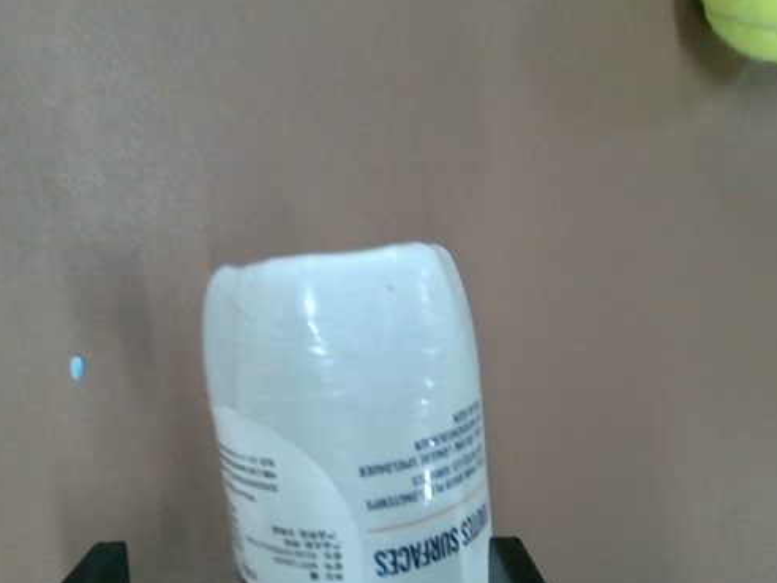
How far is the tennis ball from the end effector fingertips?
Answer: 21.7 cm.
